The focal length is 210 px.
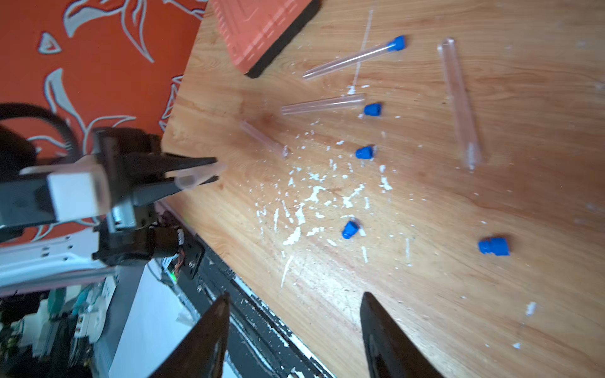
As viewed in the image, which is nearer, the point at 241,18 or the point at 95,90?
the point at 241,18

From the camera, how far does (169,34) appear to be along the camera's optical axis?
0.64 m

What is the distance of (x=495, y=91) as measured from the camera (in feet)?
0.75

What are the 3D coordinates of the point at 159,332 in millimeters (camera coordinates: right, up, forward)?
(-315, -320, 491)

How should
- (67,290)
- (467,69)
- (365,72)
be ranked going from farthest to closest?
(67,290) > (365,72) > (467,69)

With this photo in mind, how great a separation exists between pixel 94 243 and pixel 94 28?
499 mm

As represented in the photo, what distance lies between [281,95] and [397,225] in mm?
294

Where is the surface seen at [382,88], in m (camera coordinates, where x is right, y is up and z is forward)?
(0.122, 0.126, 0.299)

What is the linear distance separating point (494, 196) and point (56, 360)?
123.3 cm

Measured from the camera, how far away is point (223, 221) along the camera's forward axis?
1.437 feet

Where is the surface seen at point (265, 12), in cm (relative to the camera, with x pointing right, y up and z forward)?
(-5.5, 29.0, 38.3)

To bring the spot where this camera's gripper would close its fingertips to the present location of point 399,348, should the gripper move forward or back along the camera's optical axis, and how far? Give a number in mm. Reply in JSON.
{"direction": "back", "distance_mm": 30}

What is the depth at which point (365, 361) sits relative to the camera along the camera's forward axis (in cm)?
25.5

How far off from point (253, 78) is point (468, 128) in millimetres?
394

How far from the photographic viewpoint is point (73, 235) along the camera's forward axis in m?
0.36

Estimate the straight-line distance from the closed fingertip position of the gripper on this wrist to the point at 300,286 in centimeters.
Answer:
24.1

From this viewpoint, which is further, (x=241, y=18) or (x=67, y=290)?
(x=67, y=290)

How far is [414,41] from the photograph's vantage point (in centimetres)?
28.5

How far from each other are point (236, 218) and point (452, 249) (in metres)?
0.34

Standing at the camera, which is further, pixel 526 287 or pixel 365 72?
pixel 365 72

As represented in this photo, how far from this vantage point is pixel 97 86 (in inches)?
21.66

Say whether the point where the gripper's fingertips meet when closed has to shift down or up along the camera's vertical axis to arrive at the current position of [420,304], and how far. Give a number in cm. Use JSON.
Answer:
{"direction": "down", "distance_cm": 7.4}

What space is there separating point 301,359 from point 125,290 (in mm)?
606

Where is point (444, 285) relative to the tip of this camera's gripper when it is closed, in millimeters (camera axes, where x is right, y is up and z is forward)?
(158, -51, 131)

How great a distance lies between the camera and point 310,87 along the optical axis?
370 millimetres

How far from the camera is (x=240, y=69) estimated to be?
420 millimetres

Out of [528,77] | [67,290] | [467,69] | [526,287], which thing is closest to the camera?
[526,287]
